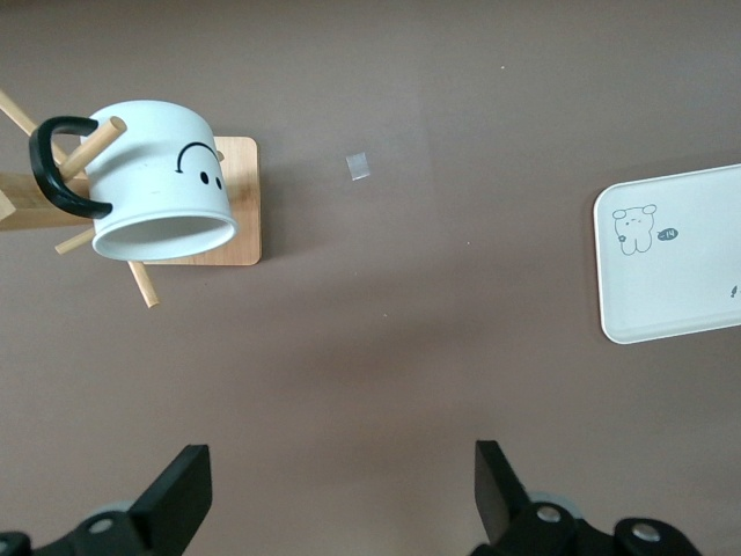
Which vertical edge of the picture, left or right, is nearest to the cup near (158, 203)?
Left.
To centre the black handle near (48, 174) in the photo, should the black handle near (48, 174) be slid right or left, as seen from the camera?
Right.
